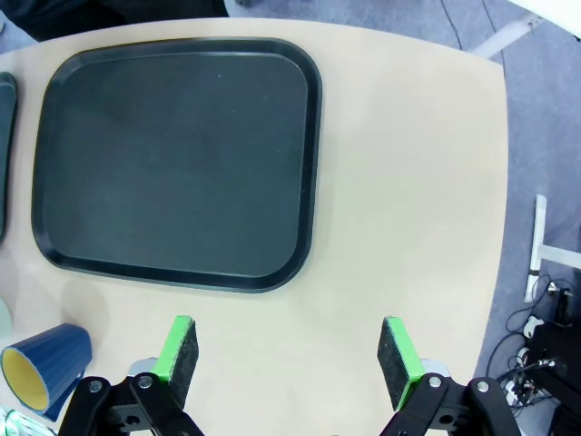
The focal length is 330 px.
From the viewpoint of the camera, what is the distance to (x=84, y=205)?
0.332 metres

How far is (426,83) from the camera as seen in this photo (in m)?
0.327

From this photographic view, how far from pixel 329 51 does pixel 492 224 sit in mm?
277

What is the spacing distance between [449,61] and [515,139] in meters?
1.141

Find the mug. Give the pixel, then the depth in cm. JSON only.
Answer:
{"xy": [39, 368], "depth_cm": 23.5}

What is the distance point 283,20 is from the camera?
32.1cm

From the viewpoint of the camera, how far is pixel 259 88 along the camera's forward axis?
0.323 meters

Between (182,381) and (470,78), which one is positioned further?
(470,78)

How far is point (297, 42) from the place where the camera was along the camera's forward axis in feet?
1.054

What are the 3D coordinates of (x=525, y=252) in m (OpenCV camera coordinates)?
(1.047, 0.115, 1.200)

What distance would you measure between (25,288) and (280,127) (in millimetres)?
405

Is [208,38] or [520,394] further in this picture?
[520,394]

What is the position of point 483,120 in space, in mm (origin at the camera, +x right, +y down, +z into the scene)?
(231, -128, 332)

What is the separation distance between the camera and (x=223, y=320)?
34.9cm

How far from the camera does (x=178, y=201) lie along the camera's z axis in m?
0.333

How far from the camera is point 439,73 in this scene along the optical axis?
12.84 inches

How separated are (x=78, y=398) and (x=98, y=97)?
36.0cm
